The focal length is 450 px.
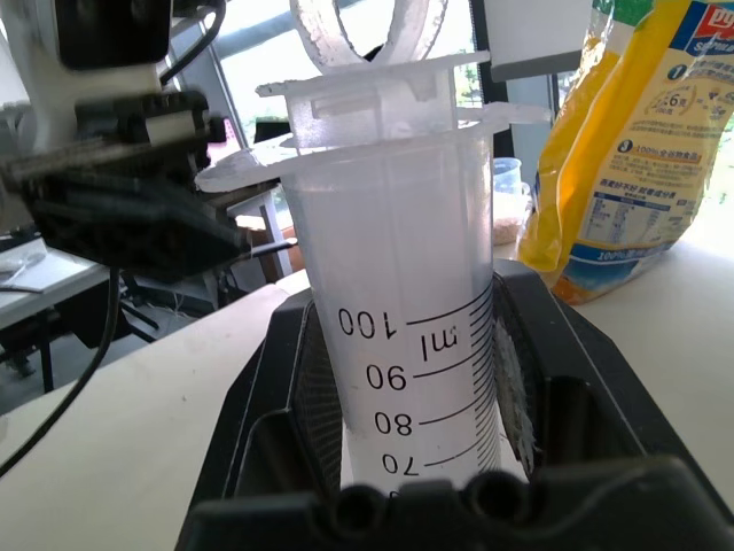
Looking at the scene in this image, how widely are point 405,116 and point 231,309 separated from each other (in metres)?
0.472

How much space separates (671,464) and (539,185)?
0.331 meters

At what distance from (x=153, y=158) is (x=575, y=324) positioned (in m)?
0.129

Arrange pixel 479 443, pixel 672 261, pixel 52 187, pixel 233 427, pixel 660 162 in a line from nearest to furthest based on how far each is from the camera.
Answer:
1. pixel 233 427
2. pixel 479 443
3. pixel 52 187
4. pixel 660 162
5. pixel 672 261

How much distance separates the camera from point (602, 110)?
303 millimetres

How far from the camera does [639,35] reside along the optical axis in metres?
0.275

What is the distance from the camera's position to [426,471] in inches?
3.36

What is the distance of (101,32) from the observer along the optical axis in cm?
13.5

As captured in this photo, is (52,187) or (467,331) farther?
(52,187)

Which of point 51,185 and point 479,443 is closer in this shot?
point 479,443

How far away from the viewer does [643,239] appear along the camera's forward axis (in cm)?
35.6

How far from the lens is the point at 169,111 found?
144 mm

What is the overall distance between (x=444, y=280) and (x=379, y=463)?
0.040m

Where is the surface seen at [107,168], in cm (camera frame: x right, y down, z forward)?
(-7.2, -3.1, 12.8)

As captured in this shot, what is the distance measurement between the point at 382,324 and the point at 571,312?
0.096ft

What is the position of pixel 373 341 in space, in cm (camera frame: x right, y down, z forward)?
(0.2, 1.1, 7.5)

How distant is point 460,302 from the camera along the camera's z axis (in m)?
0.073

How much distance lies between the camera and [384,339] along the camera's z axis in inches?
2.90

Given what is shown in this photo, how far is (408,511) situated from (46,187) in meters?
0.122

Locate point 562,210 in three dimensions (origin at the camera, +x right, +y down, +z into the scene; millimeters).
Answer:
(154, -50, 349)

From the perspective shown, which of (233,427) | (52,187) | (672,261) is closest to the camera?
(233,427)

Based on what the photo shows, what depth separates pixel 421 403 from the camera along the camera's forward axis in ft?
0.256

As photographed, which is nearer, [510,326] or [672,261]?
[510,326]
